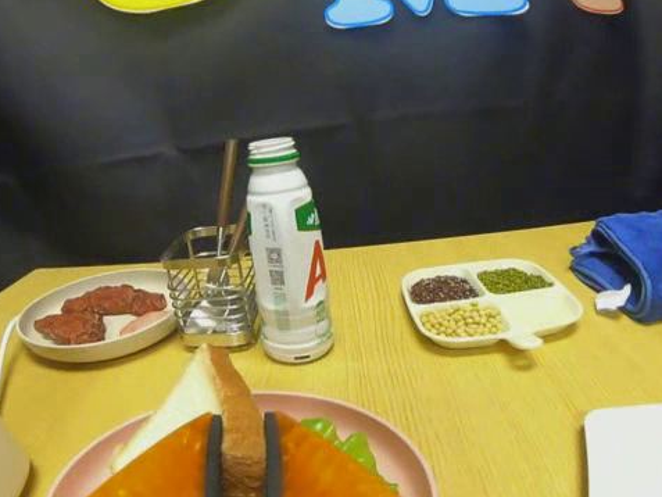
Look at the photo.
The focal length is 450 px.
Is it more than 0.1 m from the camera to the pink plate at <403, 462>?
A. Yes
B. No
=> A
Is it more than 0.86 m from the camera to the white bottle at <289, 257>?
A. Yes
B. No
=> B
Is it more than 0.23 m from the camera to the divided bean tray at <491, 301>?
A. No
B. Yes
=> B
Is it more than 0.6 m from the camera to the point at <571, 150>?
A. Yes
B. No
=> A
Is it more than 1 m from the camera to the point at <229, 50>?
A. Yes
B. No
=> B
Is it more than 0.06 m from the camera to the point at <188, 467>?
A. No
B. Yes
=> B
